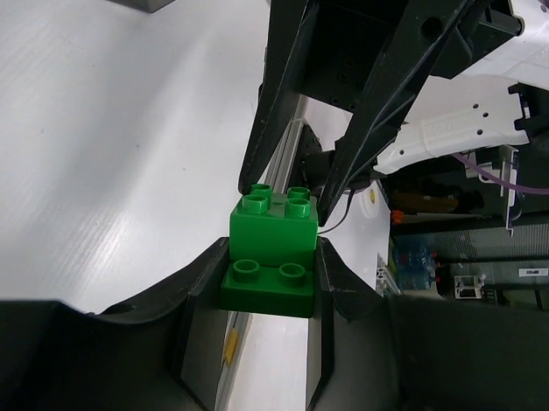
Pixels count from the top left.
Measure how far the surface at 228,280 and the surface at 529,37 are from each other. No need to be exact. 30 centimetres
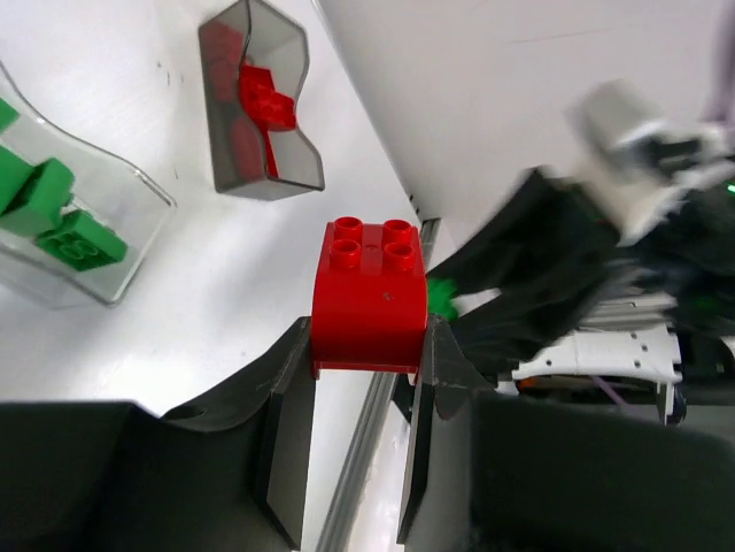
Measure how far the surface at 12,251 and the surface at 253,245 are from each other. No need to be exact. 20 centimetres
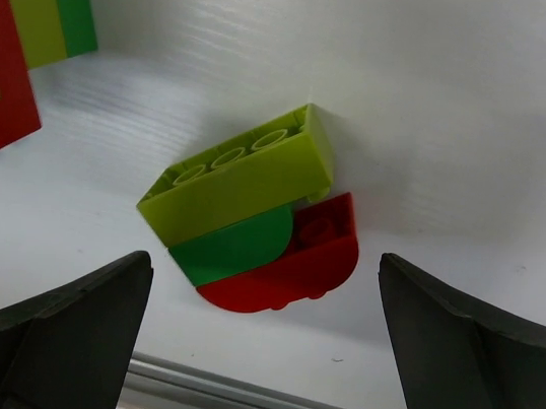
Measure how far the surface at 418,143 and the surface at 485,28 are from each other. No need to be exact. 4 centimetres
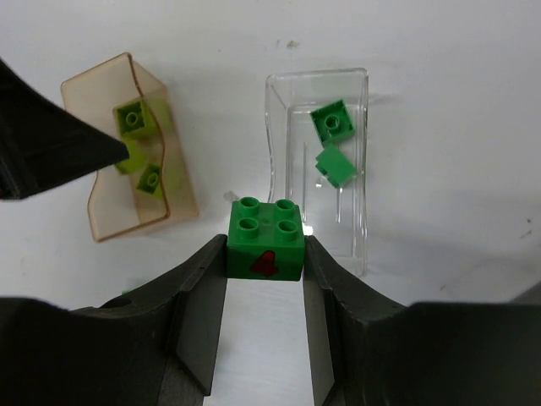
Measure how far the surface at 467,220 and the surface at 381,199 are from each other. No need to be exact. 7 centimetres
